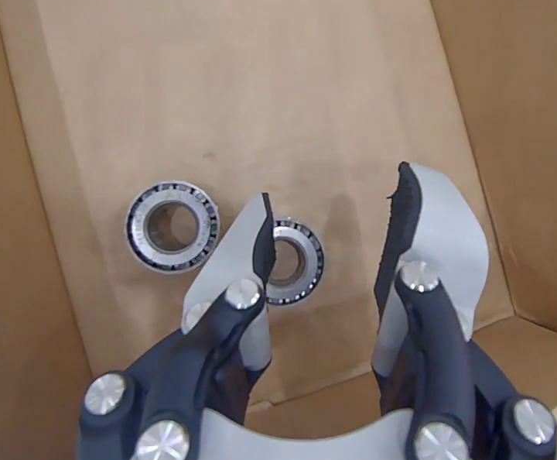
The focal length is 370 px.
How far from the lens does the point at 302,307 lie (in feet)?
0.568

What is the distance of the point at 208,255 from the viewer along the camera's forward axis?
0.158 m

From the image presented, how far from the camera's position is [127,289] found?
17.2 cm

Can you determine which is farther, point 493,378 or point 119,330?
point 119,330

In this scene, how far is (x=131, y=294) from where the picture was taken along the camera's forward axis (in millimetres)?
172

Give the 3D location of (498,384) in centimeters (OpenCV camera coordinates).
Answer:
(4.4, 3.1, 7.1)

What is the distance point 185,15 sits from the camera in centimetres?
16.4

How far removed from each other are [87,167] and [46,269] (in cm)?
4.5

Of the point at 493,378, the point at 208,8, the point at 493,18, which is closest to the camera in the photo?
the point at 493,378

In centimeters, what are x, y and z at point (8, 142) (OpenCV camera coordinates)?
(-10.9, -3.5, 15.5)

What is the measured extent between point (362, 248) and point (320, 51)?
0.310ft

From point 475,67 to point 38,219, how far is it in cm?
20.0

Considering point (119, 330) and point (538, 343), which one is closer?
point (538, 343)

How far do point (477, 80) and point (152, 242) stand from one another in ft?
0.521

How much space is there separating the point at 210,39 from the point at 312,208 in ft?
0.295

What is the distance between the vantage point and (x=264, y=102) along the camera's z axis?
0.547 feet

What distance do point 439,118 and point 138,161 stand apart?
141 mm

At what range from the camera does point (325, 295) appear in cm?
17.3

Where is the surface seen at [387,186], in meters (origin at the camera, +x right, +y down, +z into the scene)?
(0.051, -0.020, 0.170)

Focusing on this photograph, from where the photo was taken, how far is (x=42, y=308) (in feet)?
0.497

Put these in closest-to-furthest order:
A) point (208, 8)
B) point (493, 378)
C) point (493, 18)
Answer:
point (493, 378)
point (493, 18)
point (208, 8)

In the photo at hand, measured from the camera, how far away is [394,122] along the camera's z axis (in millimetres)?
168

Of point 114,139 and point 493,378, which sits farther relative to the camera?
point 114,139
